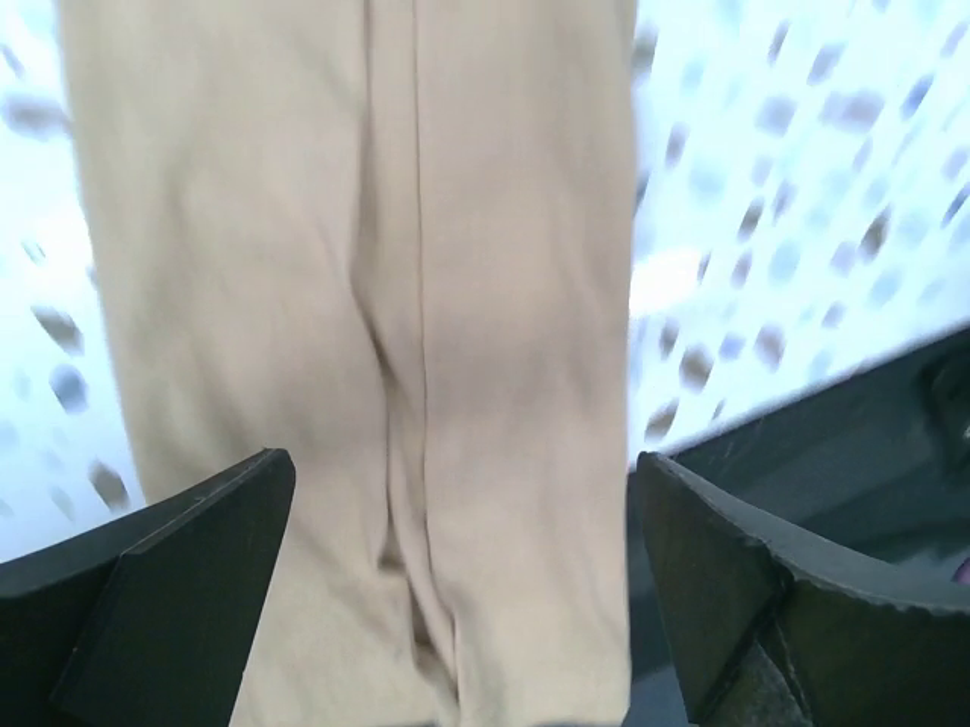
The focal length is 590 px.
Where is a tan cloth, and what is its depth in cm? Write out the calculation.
Position in the image: (358, 203)
Endpoints: (115, 363), (625, 363)
Size in pixels = 625 - 115 = 510 px
Real size ≈ 22.3 cm
Distance from the camera = focal length * real size / size in pixels = 590 * 22.3 / 510 = 25.8 cm
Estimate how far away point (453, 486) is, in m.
0.28
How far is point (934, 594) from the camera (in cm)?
6.4
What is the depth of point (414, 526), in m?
0.28
